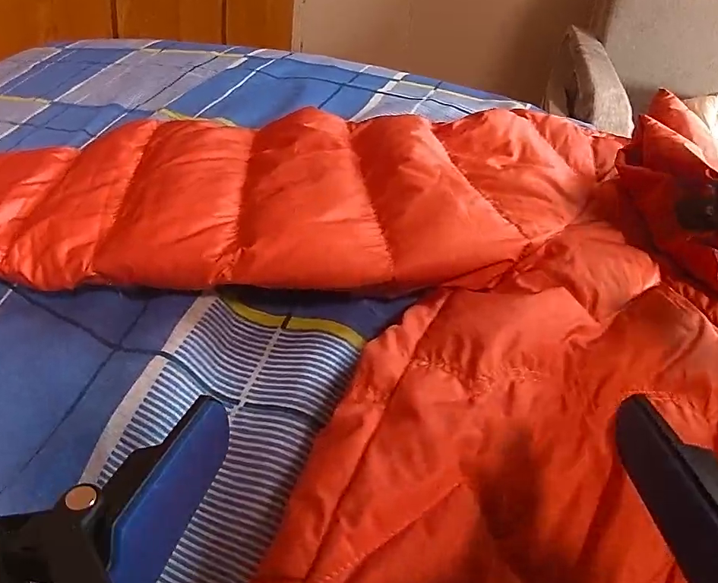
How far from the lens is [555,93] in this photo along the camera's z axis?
1012 mm

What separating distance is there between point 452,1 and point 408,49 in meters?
0.216

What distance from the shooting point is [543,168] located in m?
0.260

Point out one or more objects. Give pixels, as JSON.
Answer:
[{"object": "bed", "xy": [3, 370]}]

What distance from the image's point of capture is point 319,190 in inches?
8.92

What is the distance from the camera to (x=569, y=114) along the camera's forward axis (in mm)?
920

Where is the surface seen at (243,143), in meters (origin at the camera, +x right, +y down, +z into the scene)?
(-0.074, -0.091, 0.279)

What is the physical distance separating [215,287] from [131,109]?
10.23 inches

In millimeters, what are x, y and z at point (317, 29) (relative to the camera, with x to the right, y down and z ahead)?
(-162, -865, 1387)

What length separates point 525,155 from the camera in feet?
0.885

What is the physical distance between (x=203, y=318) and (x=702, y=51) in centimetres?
108.0

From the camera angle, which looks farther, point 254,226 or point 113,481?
point 254,226

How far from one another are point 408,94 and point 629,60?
2.366 feet

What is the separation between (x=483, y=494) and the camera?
0.401 feet

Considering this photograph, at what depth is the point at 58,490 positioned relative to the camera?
140 millimetres

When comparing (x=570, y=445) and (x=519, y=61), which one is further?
(x=519, y=61)

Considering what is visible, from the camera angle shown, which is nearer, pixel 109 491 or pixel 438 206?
pixel 109 491

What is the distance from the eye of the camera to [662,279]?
0.204 metres
